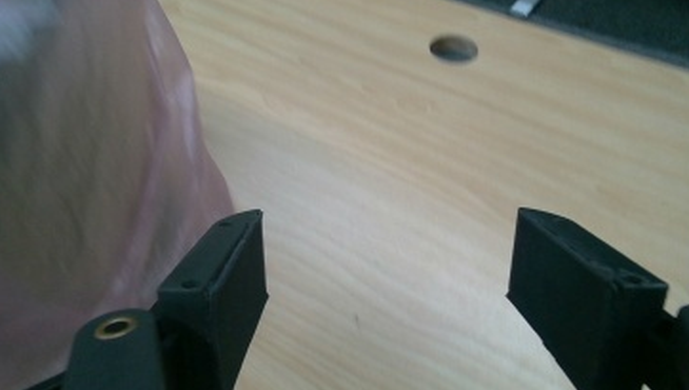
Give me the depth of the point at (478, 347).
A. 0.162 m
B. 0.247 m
B
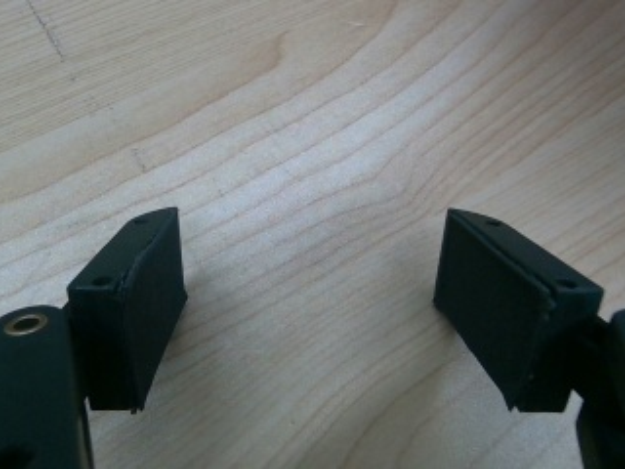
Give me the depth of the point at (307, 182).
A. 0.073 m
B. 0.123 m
B
